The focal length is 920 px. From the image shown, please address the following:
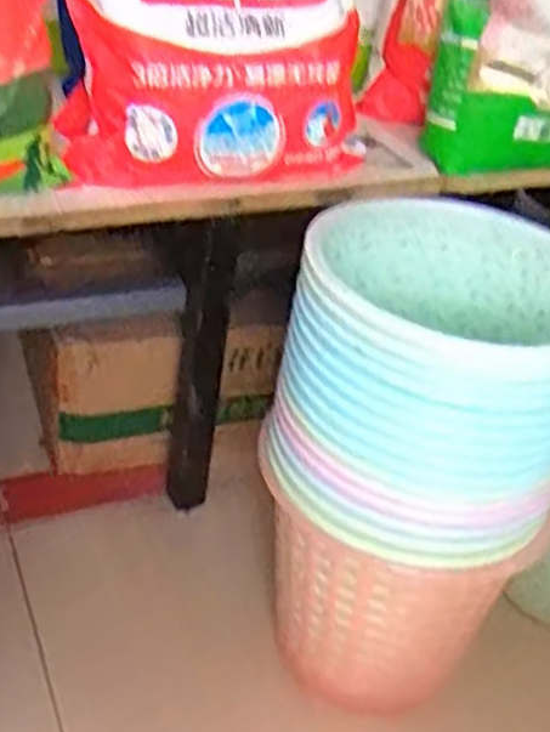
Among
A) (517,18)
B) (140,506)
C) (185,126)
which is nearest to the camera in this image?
(185,126)

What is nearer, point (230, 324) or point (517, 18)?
point (517, 18)

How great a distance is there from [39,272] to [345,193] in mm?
482

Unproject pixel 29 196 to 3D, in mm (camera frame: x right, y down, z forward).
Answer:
(-201, -139, 743)

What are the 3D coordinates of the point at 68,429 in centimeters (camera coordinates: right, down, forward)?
(-24.6, 7.5, 110.6)

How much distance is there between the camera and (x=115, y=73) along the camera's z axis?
0.742 meters

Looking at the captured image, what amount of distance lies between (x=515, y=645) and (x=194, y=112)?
71.6cm

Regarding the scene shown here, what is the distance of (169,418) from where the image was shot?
1.126m

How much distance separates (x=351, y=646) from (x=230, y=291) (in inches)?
14.89

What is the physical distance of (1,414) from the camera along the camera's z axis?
1.081m

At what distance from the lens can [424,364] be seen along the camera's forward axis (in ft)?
2.371

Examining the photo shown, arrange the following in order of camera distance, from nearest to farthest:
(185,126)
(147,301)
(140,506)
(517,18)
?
(185,126) → (517,18) → (147,301) → (140,506)

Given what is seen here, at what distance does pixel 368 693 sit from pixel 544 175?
0.545 meters

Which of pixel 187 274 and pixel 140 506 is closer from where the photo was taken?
pixel 187 274

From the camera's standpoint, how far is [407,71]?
3.175ft

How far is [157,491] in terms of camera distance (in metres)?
1.170

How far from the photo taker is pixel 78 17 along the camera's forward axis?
2.460ft

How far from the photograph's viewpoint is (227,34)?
0.747 m

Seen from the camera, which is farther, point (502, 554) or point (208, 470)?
point (208, 470)

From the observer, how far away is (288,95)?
2.537 ft

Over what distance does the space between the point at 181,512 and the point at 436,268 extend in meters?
0.447

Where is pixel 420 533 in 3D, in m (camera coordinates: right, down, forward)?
(0.121, 0.139, 0.786)

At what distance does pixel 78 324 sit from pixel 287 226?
249 millimetres
